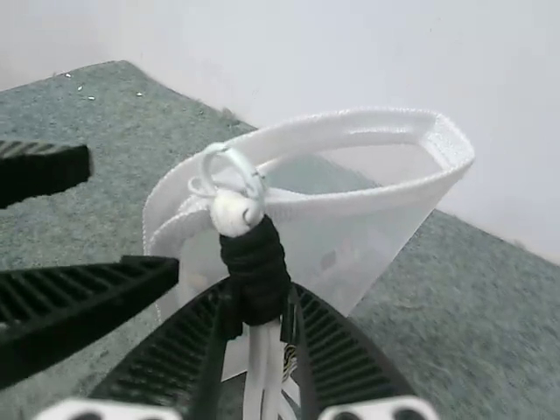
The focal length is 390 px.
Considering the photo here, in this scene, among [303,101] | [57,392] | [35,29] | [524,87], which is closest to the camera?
[57,392]

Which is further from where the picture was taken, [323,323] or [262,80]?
[262,80]

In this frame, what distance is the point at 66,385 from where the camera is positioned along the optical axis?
0.878 ft

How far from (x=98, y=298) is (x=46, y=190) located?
0.177 ft

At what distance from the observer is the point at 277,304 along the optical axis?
0.407ft

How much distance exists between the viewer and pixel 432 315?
1.201 feet

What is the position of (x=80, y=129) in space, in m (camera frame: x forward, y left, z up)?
(0.521, 0.272, 0.106)

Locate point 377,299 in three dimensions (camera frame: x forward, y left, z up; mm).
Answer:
(374, -85, -84)

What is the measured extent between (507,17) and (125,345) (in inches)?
16.61

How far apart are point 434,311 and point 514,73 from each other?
23.7 centimetres

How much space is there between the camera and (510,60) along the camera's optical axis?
37.0 cm

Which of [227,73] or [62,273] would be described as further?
[227,73]

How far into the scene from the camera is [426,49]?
1.334 ft

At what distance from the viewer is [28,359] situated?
90 mm

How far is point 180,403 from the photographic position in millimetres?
78

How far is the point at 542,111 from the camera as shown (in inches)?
14.85

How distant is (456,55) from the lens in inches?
15.51

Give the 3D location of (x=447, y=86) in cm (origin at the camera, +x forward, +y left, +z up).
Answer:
(41.4, -16.7, 13.0)

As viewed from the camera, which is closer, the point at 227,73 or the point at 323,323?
the point at 323,323

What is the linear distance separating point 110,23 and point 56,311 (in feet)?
2.273

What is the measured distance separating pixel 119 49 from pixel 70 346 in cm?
69.4

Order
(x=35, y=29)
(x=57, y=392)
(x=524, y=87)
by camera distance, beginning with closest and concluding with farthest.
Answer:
(x=57, y=392)
(x=524, y=87)
(x=35, y=29)

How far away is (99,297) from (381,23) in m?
0.412
